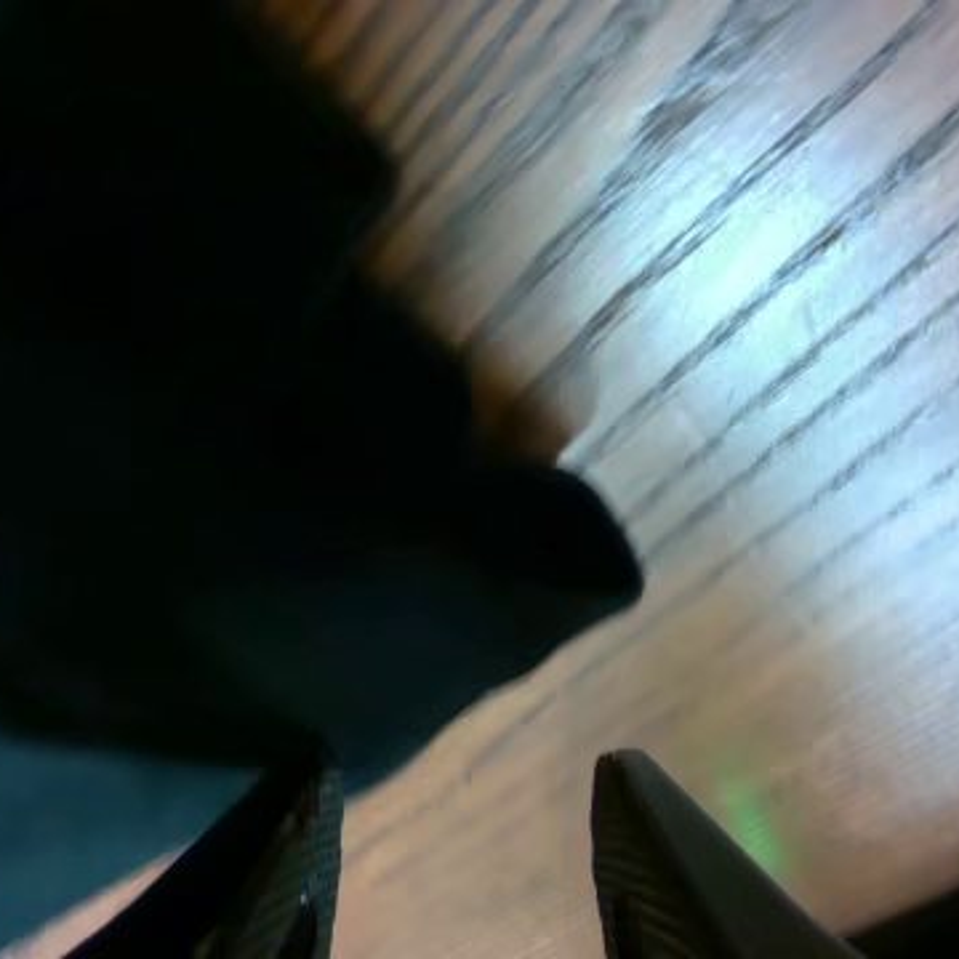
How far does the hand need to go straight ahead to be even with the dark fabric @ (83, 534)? Around 22 mm.
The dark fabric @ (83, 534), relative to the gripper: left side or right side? Left.
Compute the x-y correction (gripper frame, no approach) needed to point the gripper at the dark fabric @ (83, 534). Left: 47 mm, up: 20 mm.
